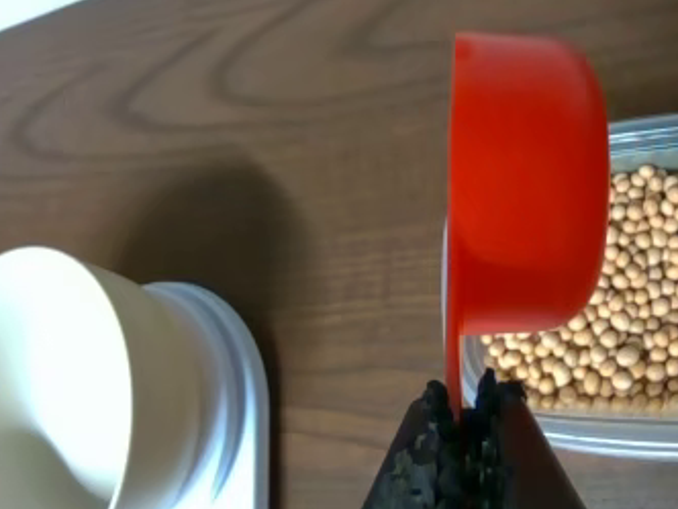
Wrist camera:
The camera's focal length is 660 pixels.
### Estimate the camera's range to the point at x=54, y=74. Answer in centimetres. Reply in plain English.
The camera is 55.4 centimetres from the point at x=54, y=74.

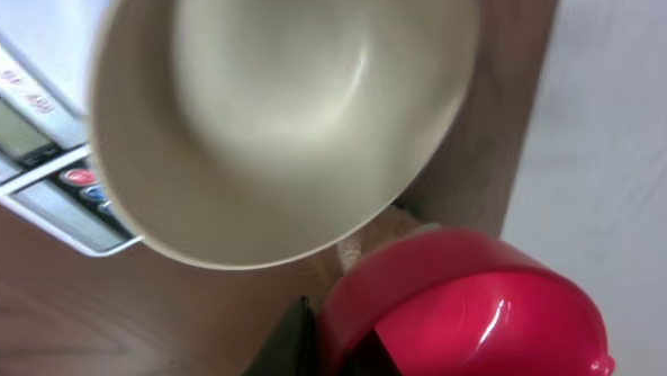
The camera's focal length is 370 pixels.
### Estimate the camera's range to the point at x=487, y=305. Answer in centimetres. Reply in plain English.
The camera is 10.5 centimetres from the point at x=487, y=305.

